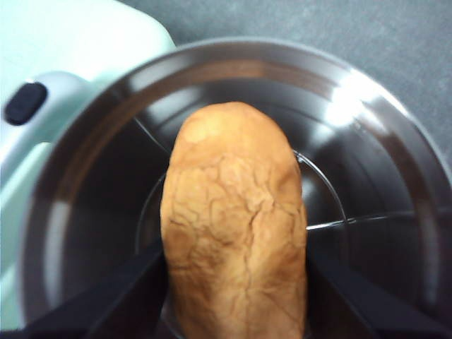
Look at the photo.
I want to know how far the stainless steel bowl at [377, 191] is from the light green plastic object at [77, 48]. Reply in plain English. That's roughly 187 mm.
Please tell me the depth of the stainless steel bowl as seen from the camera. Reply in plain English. That's 135 mm.
